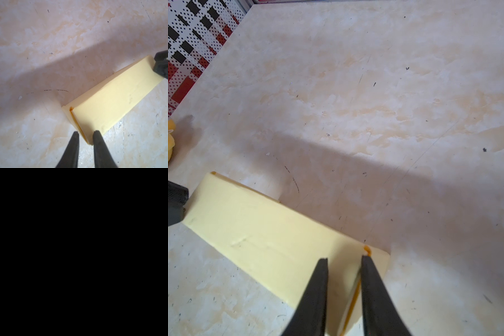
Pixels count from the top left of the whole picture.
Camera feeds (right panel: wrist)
To reach the box seen at <258, 230>, the hand has to go left.
